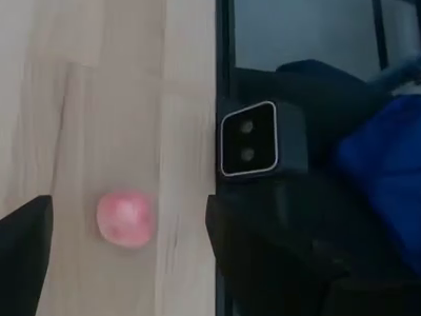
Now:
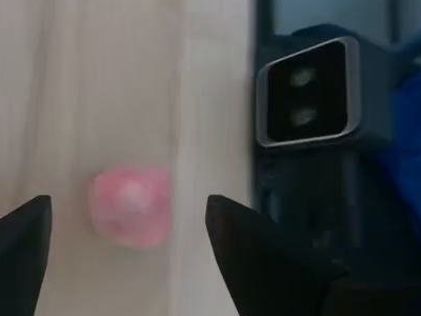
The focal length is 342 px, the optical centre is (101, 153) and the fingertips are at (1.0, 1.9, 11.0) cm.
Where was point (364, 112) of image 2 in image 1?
[280, 154]
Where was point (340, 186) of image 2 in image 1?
[274, 206]
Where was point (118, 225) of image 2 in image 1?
[117, 230]
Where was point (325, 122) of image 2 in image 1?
[260, 160]
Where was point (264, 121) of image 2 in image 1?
[222, 158]
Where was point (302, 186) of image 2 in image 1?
[250, 206]
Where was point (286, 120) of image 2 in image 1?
[239, 157]
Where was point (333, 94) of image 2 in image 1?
[265, 140]
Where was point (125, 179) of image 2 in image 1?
[122, 198]
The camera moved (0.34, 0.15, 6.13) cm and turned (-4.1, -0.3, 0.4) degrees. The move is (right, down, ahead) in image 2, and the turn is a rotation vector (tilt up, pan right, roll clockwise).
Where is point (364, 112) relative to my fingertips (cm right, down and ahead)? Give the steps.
Match in image 1: (280, 154)
Lens distortion: small
With the camera's turn undone = (280, 154) rotated by (4.1, 0.3, -0.4) degrees = (283, 128)
Shift in x = 283 − 364 = -81 px
Pixels from centre = 283 − 101 = 182 px
Depth = (focal length × move right − pixels from centre × move ahead) ÷ shift = (342 × 0.34 − 182 × 6.13) ÷ (-81) = (116.28 − 1115.66) ÷ (-81) = -999.38 ÷ (-81) = 12.3 cm
Right of the camera = (x − centre x) × depth ÷ focal length = (364 − 101) × 12.3 ÷ 342 = 9.5 cm
Down from the camera = (y − centre y) × depth ÷ focal length = (112 − 153) × 12.3 ÷ 342 = -1.5 cm
From the fingertips = (right, down, depth) − fingertips = (9.5, -1.5, 12.3) − (1.0, 1.9, 11.0) = (8.5, -3.4, 1.3) cm
Would closing now pinch that exact spot? no
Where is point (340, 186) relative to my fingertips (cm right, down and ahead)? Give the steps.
Match in image 1: (274, 206)
Lens distortion: small
With the camera's turn undone = (274, 206) rotated by (4.1, 0.3, -0.4) degrees = (275, 180)
Shift in x = 275 − 340 = -65 px
Pixels from centre = 275 − 101 = 174 px
Depth = (focal length × move right − pixels from centre × move ahead) ÷ shift = (342 × 0.34 − 174 × 6.13) ÷ (-65) = (116.28 − 1066.62) ÷ (-65) = -950.34 ÷ (-65) = 14.6 cm
Right of the camera ≈ 10.3 cm
Down from the camera ≈ 1.5 cm
From the fingertips = (right, down, depth) − fingertips = (10.3, 1.5, 14.6) − (1.0, 1.9, 11.0) = (9.3, -0.4, 3.6) cm
Would closing now pinch that exact spot? no
